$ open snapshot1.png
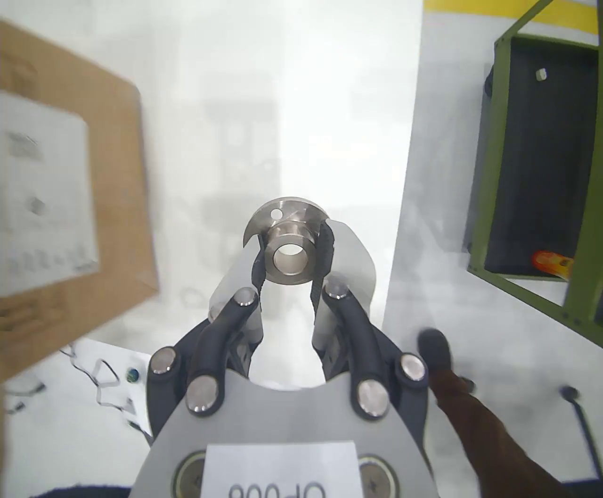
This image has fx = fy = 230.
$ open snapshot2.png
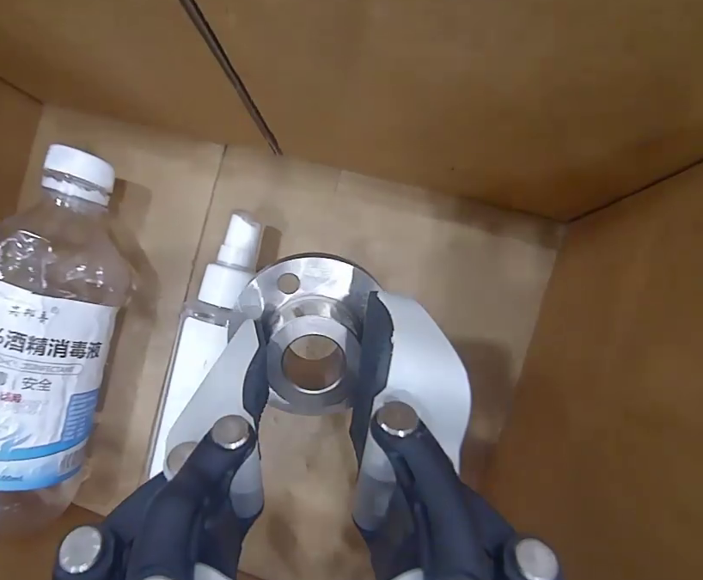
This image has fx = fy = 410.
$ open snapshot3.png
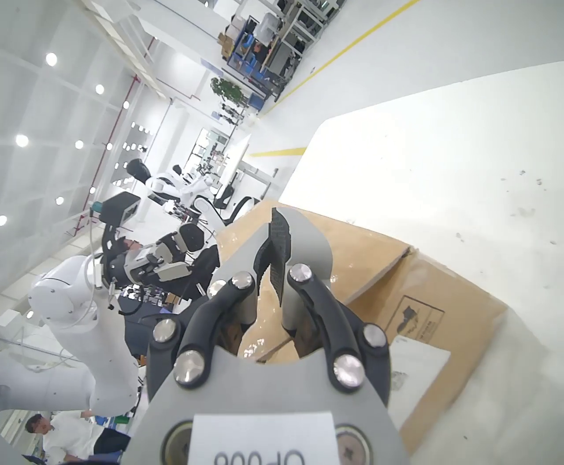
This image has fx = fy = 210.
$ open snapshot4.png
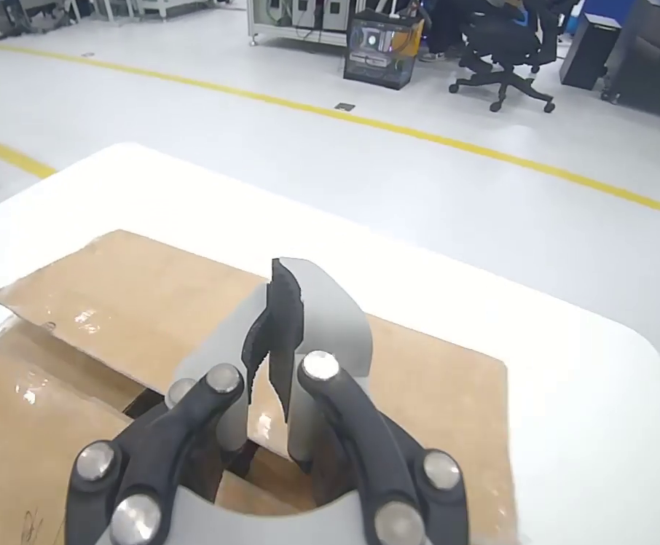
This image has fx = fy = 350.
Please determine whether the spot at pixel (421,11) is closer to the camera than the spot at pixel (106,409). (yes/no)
No.
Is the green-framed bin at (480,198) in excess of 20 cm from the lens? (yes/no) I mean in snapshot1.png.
Yes.
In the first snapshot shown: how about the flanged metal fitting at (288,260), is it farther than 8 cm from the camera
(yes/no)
Yes.
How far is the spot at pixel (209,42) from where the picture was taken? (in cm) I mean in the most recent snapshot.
324.4
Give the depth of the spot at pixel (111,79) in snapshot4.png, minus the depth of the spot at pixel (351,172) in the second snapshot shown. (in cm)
232.0
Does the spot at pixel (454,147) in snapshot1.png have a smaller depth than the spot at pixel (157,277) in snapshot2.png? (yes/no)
No.
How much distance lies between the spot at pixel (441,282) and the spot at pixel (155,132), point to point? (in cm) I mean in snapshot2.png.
16.9
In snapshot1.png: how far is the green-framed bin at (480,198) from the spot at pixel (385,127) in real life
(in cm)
61.4
